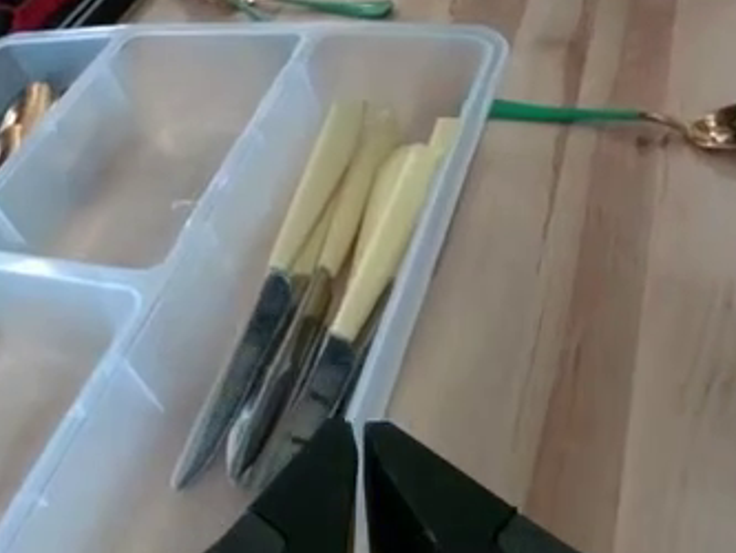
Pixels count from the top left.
How far from the camera would you say point (726, 476) is?
1) 15 centimetres 2) 25 centimetres
Answer: 2
Could you check if the tray located at (29, 343) is closer to the camera than 70 centimetres?
1) Yes 2) No
Answer: 1
camera to point (350, 98) distance pls
1) 40 centimetres 2) 20 centimetres 3) 80 centimetres 4) 160 centimetres
Answer: 1
What distance separates point (74, 518) from the camera?
1) 56 centimetres 2) 25 centimetres 3) 37 centimetres 4) 16 centimetres
Answer: 2
which is nearer, point (392, 308) or point (341, 102)
1) point (341, 102) 2) point (392, 308)
Answer: 2
